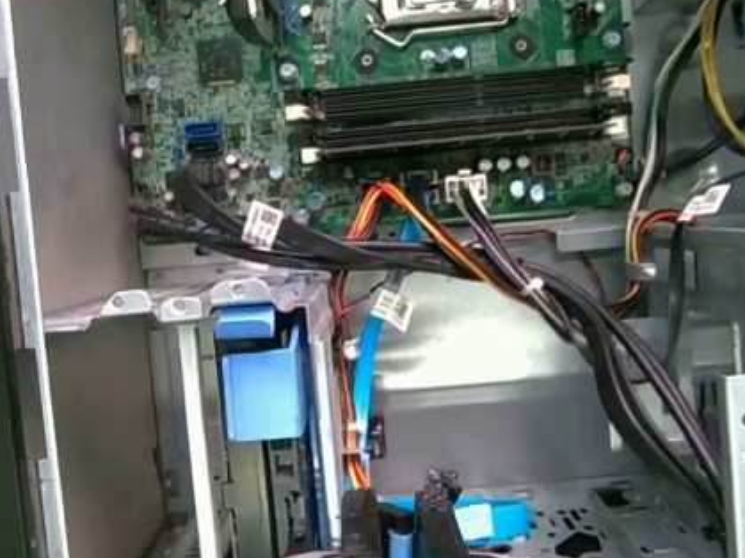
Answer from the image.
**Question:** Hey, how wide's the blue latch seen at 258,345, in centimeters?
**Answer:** 2.4 centimeters

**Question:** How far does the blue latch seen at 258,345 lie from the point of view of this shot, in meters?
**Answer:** 0.210 meters

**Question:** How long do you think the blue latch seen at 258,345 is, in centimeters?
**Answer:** 4.0 centimeters

